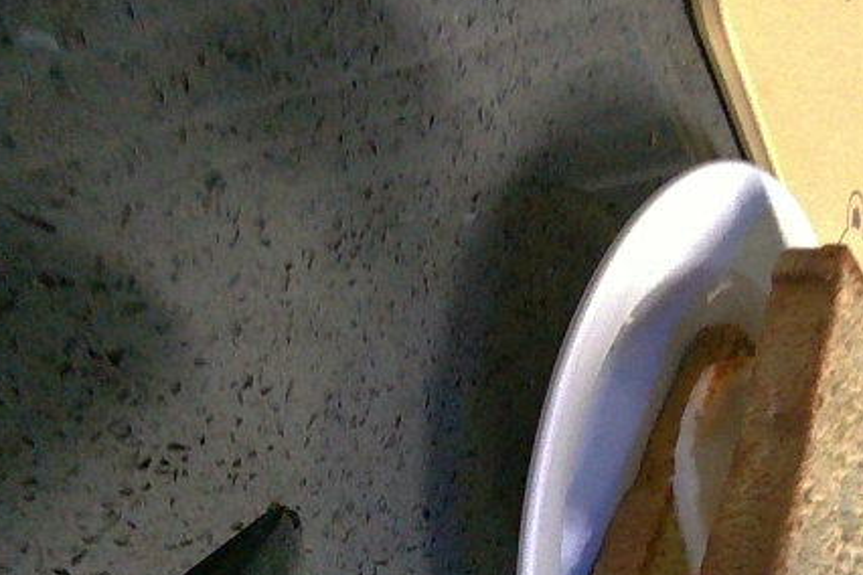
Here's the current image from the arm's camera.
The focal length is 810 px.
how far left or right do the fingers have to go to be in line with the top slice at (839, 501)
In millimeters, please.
right by 64 millimeters
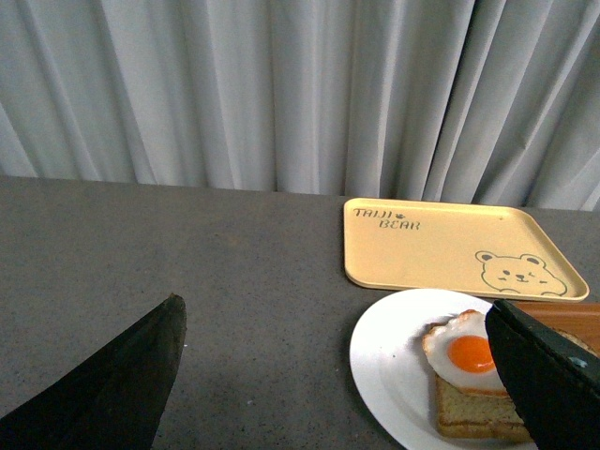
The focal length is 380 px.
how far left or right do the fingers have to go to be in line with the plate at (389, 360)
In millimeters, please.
right by 81 millimeters
